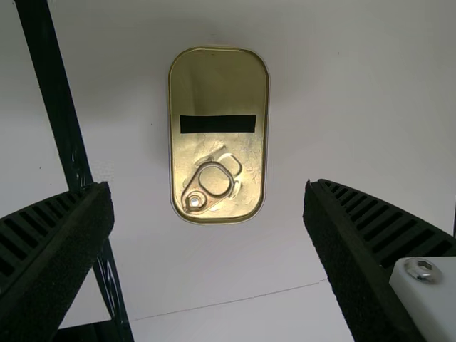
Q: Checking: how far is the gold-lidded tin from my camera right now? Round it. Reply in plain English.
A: It's 16 cm away.
